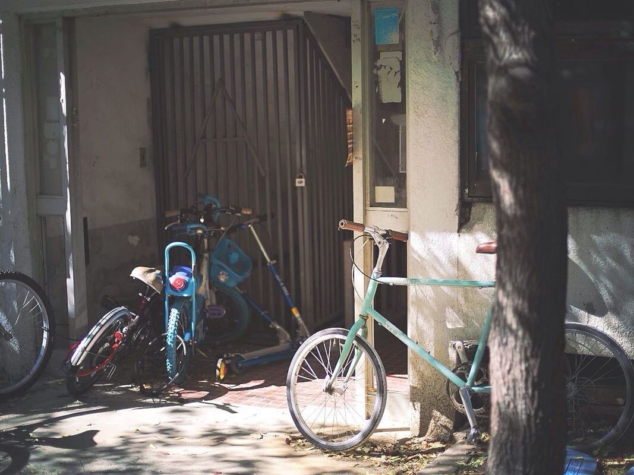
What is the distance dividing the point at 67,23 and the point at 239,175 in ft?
7.35

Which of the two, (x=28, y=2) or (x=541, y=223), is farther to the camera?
(x=28, y=2)

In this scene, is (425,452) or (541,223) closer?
(541,223)

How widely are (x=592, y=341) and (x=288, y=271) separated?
4.02m

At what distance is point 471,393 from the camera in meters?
5.67

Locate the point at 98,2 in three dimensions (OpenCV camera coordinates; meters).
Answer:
(-1.75, -1.89, 7.09)

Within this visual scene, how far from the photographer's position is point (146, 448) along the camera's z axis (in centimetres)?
603

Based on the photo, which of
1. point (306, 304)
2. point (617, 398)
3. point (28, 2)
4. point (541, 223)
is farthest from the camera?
point (306, 304)

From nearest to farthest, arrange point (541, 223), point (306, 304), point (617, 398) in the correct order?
point (541, 223), point (617, 398), point (306, 304)

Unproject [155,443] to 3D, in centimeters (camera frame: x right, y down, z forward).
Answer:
(-112, 143, 612)

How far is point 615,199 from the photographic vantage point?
5598 mm

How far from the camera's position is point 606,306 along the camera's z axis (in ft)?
18.6

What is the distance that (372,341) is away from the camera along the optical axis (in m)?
6.39

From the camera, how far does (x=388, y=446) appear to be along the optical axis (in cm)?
598

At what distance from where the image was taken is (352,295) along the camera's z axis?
8.78m

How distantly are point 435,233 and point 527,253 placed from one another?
271 cm

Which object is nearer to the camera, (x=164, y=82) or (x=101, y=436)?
(x=101, y=436)

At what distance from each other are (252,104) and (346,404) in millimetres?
3589

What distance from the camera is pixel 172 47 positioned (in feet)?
28.9

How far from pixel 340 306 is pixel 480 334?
140 inches

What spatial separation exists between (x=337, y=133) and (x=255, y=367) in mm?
2649

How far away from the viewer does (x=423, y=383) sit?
6.08 metres

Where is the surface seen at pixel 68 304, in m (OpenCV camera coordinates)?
(-2.17, 0.58, 7.73)
